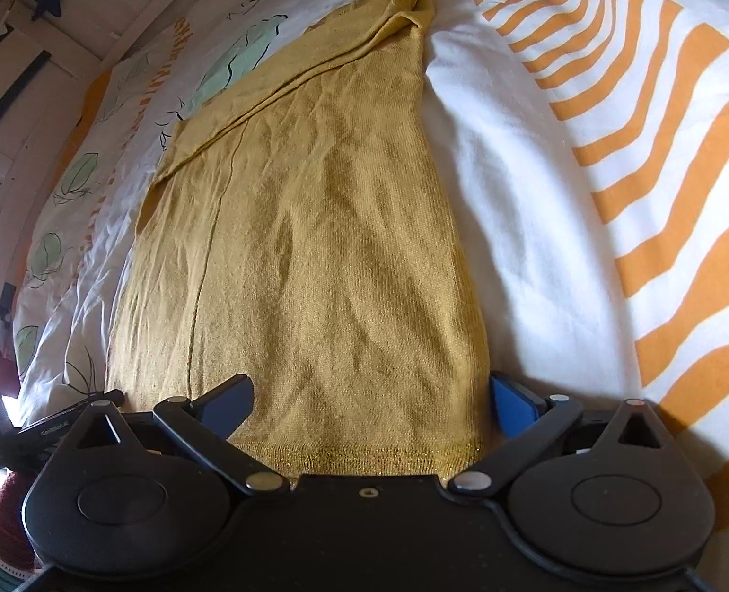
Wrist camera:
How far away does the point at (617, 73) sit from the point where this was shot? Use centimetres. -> 10.8
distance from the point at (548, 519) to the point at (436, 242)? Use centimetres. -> 12.4
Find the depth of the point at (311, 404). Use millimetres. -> 162
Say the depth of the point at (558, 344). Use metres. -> 0.116
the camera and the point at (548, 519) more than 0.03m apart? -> Yes
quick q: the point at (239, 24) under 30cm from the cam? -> No
